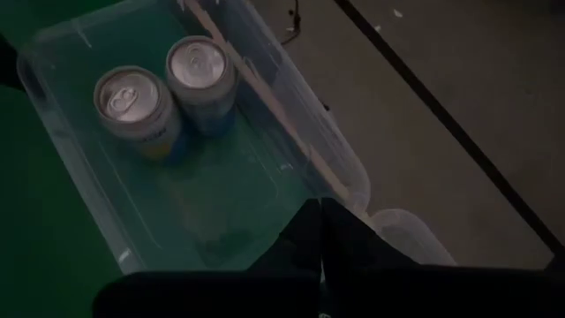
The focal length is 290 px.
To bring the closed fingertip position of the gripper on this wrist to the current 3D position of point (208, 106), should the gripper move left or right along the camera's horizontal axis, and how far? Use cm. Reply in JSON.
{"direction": "left", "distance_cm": 8.2}

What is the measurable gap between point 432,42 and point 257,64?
1625 millimetres

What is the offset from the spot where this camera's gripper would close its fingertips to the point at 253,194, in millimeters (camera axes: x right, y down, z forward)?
(-48, 25, 254)

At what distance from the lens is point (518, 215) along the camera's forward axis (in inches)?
53.77

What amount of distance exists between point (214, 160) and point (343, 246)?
12.37 inches

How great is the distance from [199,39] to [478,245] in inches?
58.71

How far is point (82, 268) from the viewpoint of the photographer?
311 millimetres

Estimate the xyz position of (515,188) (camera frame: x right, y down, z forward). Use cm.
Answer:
(113.6, 14.0, 140.1)

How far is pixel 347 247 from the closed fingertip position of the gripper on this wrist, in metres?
0.042

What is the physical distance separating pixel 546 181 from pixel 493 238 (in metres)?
0.464

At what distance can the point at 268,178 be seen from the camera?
1.217 ft

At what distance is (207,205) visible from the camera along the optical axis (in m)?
0.349

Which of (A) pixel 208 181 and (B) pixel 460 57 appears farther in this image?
(B) pixel 460 57

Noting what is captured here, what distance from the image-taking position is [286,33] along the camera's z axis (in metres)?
1.436

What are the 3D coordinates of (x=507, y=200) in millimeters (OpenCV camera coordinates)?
(1078, 193, 1378)

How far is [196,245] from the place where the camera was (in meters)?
0.335

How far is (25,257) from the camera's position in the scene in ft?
1.003

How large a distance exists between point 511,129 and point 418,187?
2.174ft

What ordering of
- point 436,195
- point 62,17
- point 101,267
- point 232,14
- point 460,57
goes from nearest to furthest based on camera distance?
point 232,14
point 101,267
point 62,17
point 436,195
point 460,57

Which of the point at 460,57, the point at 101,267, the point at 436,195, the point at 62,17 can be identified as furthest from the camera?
the point at 460,57

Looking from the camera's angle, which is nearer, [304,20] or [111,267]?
[111,267]

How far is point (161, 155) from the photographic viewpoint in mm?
292

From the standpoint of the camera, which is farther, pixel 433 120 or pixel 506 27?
pixel 506 27

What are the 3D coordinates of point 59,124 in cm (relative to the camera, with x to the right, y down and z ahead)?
(-16.5, -2.6, 21.1)

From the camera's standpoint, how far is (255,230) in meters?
0.350

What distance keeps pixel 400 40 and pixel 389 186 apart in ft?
2.648

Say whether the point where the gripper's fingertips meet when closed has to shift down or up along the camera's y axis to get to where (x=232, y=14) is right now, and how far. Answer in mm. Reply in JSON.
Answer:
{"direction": "up", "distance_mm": 154}
